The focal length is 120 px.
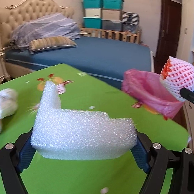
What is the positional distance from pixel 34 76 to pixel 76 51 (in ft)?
2.807

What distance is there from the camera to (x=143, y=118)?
29.0cm

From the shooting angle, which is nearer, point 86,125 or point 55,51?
point 86,125

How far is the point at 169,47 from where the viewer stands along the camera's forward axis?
2.970 m

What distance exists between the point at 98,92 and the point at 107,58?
0.787 meters

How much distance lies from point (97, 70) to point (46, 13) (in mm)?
1969

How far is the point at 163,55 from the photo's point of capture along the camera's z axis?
3.197 metres

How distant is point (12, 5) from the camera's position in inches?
44.15

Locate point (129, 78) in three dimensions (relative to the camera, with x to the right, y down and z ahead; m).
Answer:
(0.113, -0.061, 0.397)

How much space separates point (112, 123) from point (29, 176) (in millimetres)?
179

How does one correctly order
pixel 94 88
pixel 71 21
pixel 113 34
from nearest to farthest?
1. pixel 94 88
2. pixel 71 21
3. pixel 113 34

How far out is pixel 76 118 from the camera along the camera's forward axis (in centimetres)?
9.2

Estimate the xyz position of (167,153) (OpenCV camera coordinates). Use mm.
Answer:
(52, 41, 68)

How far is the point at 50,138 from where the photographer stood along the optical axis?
80 millimetres

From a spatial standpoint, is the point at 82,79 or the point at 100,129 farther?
the point at 82,79

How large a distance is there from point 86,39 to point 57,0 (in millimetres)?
1377

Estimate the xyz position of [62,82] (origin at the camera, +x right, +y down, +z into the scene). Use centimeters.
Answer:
(-12.2, -5.3, 40.6)

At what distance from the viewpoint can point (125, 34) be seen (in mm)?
2806

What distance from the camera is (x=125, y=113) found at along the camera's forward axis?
304mm

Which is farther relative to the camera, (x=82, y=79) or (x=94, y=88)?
(x=82, y=79)

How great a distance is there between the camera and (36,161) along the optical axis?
17.2cm

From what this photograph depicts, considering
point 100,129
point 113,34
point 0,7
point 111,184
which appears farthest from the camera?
point 113,34

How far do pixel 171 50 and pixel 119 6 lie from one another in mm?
2007
